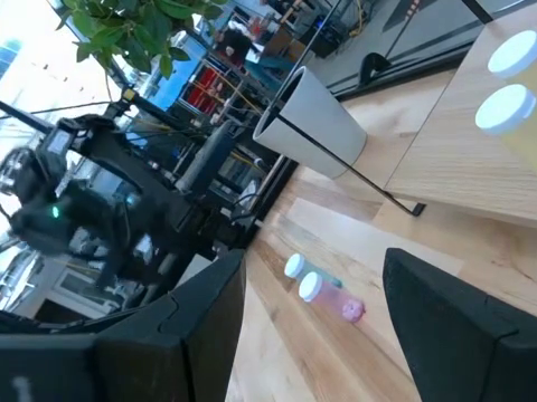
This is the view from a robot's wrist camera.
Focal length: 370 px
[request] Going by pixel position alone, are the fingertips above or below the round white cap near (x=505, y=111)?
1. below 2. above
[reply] 1
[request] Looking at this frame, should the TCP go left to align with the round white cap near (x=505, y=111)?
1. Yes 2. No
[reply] 2
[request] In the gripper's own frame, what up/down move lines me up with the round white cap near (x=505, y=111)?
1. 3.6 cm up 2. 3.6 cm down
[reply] 1
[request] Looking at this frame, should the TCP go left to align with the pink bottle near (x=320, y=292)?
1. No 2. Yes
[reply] 1
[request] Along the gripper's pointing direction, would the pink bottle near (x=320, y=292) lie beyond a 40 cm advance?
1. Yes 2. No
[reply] 2
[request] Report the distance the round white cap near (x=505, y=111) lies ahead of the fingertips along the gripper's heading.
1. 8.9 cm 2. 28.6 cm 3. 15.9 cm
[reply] 1
